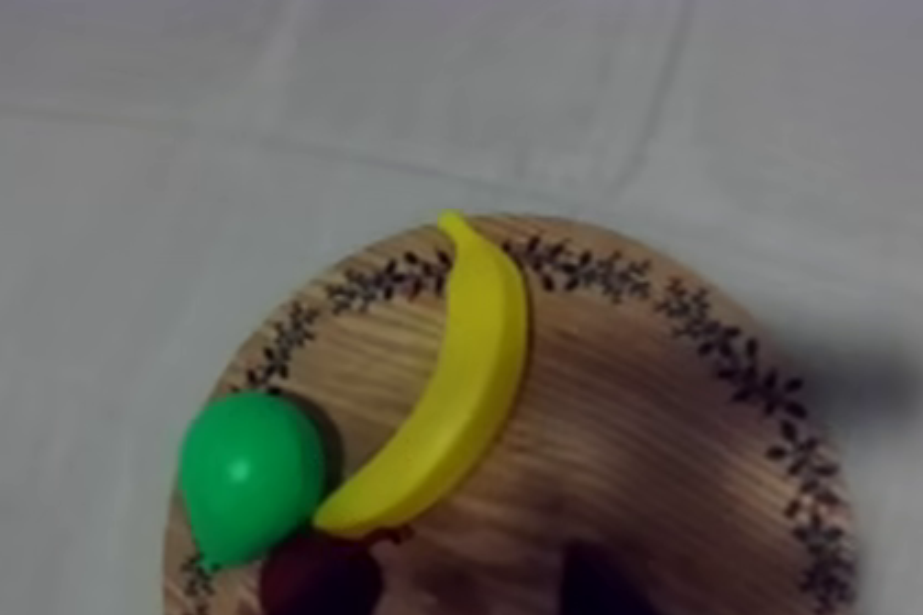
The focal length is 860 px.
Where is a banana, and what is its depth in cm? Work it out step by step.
Position in the image: (438, 444)
Opposite edges: (386, 526), (501, 250)
Span in pixels = √((501 − 386)² + (526 − 250)²) = 299 px
Real span ≈ 12.1 cm
Depth = focal length × real span / span in pixels = 860 × 12.1 / 299 = 34.8 cm
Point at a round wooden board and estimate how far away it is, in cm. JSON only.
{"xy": [660, 460], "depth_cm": 33.8}
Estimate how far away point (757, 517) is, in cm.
31.9
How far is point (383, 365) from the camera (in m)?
0.380
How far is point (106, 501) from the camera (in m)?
0.415
